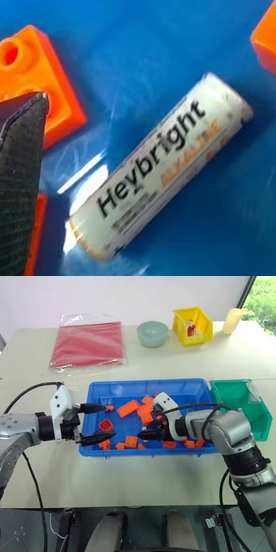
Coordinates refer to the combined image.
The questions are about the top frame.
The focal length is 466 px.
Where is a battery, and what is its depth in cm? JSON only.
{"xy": [161, 162], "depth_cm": 10.5}
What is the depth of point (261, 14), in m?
0.12
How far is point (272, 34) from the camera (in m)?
0.10
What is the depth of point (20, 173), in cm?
8.1
